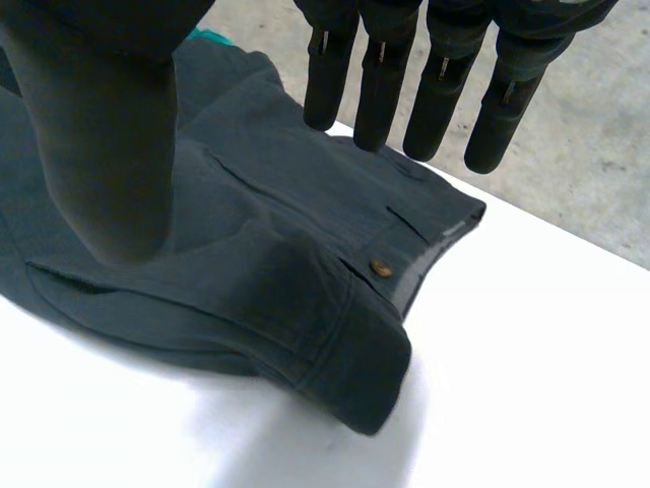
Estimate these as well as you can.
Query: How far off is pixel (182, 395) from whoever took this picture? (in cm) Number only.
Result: 29.7
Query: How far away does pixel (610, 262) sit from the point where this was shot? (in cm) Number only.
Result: 56.6
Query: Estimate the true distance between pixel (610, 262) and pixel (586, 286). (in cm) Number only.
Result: 9.1
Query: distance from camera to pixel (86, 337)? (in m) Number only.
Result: 0.310
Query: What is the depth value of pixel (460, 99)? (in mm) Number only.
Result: 616
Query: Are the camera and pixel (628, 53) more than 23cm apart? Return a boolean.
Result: True
